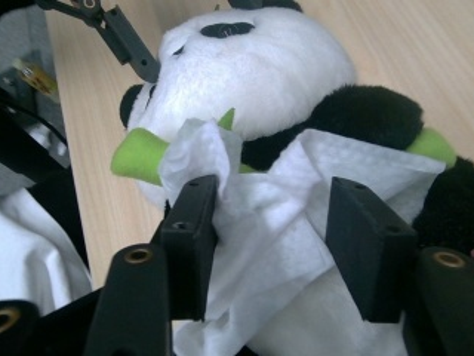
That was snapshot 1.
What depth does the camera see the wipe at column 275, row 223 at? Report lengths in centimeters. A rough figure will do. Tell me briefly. Roughly 10 centimeters.
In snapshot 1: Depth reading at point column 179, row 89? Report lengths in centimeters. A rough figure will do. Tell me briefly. Depth: 14 centimeters.
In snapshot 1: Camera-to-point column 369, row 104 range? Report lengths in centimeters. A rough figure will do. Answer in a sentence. The camera is 11 centimeters from point column 369, row 104.
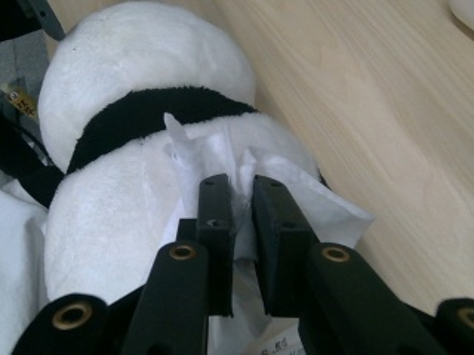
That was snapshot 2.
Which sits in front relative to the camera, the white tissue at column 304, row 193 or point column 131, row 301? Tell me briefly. Point column 131, row 301, it seems.
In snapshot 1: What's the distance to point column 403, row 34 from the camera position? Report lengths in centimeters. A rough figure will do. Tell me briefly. About 24 centimeters from the camera.
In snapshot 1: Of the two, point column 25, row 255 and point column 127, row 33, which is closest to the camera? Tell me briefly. Point column 127, row 33, I think.
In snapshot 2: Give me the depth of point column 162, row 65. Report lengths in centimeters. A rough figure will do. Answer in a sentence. It's 18 centimeters away.
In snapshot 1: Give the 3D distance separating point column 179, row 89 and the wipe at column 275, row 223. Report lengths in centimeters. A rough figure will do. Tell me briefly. Close to 8 centimeters.
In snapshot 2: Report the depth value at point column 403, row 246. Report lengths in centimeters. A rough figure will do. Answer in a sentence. The camera is 21 centimeters from point column 403, row 246.
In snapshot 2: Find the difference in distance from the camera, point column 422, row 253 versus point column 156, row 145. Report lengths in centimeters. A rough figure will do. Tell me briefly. Roughly 7 centimeters.
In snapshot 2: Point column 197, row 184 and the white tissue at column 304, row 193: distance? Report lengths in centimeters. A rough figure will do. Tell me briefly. ~4 centimeters
